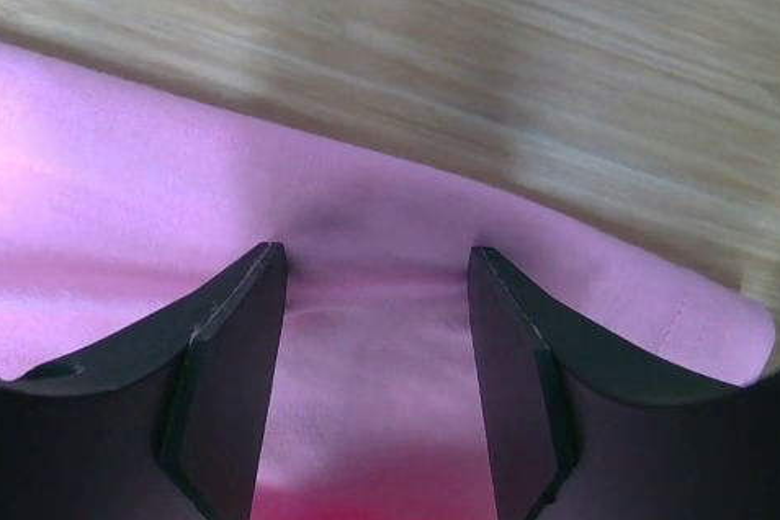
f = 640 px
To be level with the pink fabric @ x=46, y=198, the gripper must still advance 0.9cm.
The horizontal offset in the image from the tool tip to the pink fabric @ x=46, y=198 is 7.6cm to the left.
